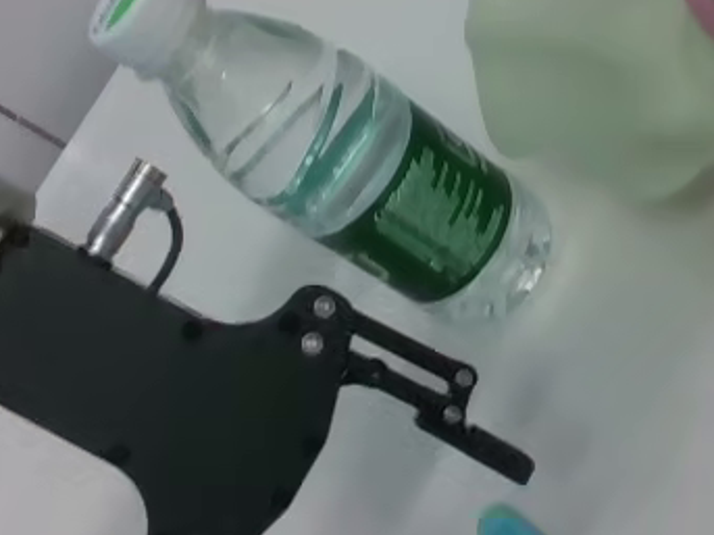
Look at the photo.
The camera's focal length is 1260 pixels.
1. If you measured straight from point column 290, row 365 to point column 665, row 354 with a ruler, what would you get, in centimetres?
About 14.5 cm apart.
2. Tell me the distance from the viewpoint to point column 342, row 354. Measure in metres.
Approximately 0.314 m.
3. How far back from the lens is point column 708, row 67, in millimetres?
That's 440 mm.
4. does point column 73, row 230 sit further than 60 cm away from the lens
yes
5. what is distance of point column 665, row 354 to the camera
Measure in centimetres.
Point column 665, row 354 sits about 39.9 cm away.
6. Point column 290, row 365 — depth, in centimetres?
Maybe 31.1 cm.
